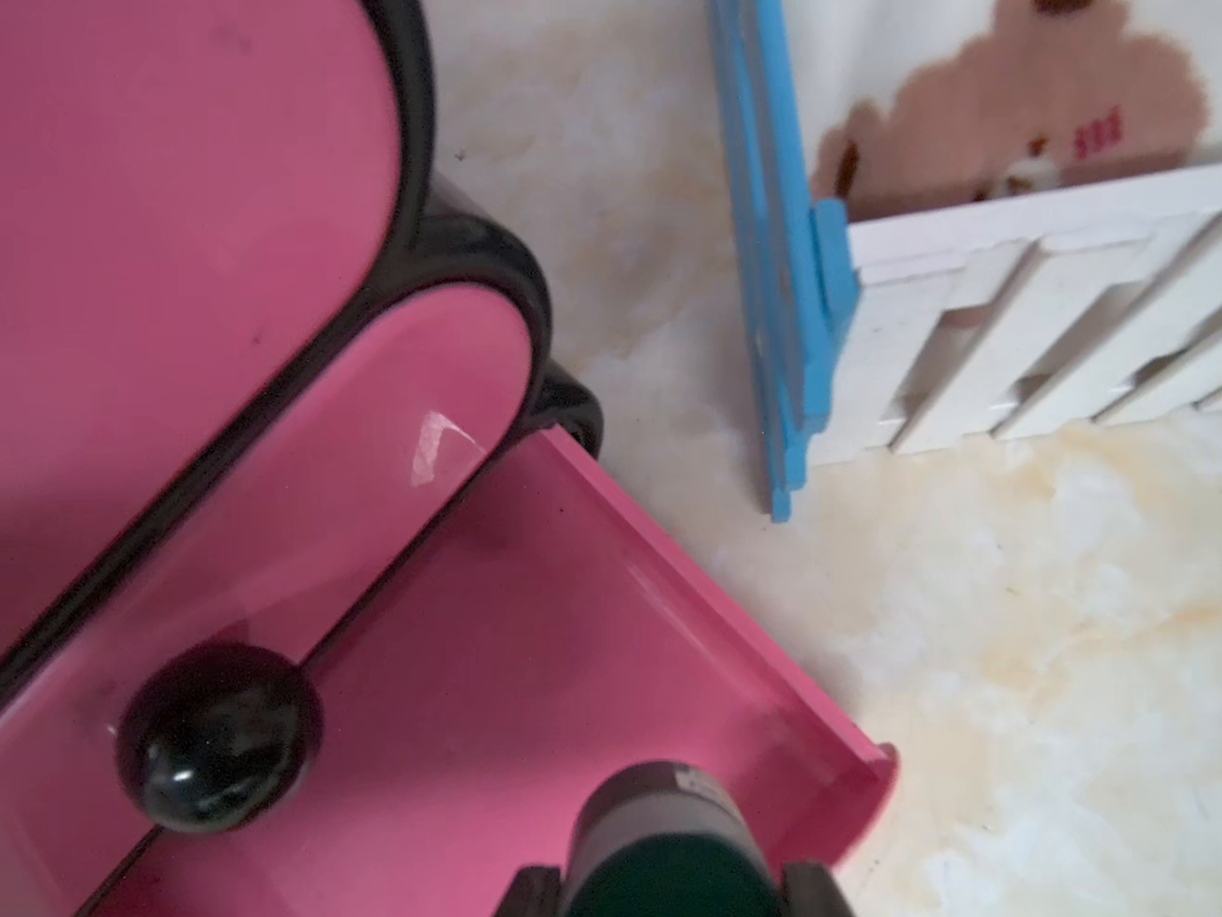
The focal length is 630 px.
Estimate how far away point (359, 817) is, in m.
0.19
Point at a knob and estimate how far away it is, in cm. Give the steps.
Position in the image: (216, 745)
Endpoints: (166, 666), (269, 805)
Size in pixels = sqrt((269 - 166)**2 + (805 - 666)**2) = 173 px
Actual size ~ 2.8 cm
Depth = focal length * actual size / size in pixels = 630 * 2.8 / 173 = 10.2 cm
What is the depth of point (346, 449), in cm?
10.8
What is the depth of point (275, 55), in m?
0.06
